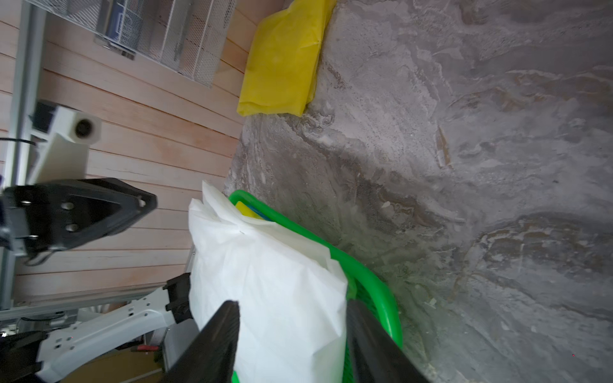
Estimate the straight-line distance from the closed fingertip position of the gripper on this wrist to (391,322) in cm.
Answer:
13.1

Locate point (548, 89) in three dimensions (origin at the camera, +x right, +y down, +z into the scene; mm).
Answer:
(242, -90, 206)

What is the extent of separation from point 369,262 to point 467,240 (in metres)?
0.122

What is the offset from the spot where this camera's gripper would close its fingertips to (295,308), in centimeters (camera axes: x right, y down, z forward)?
(-0.2, 5.1, 10.3)

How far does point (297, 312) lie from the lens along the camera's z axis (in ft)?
0.645

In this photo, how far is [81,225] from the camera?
213 mm

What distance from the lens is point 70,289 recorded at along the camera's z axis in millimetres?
618

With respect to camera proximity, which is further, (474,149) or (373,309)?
(474,149)

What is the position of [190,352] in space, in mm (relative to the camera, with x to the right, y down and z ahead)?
(-32, 46, 64)

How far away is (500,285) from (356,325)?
0.226 meters

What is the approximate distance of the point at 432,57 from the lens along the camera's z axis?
0.935 feet

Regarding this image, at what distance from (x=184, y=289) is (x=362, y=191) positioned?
400mm

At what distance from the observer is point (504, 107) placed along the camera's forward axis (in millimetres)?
227

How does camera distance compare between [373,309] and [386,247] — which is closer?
[373,309]

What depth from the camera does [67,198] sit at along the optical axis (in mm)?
203

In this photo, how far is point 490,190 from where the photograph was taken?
0.227 m

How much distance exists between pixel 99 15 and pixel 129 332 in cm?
53.5

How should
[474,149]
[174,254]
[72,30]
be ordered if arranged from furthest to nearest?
[174,254]
[72,30]
[474,149]

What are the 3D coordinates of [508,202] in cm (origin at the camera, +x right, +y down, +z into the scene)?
(21.3, 1.2, 21.6)

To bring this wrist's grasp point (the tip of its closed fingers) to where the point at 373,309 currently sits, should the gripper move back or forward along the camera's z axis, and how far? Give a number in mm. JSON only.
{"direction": "forward", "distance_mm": 114}

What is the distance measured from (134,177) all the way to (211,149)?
218 mm

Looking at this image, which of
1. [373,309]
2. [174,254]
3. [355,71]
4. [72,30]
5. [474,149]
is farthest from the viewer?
[174,254]

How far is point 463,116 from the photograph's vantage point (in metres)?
0.253

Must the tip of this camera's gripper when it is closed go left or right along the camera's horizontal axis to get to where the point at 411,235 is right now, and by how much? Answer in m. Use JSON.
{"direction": "right", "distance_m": 0.147}

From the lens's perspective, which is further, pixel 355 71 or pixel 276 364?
pixel 355 71

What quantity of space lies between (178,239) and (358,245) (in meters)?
0.655

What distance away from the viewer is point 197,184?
2.296ft
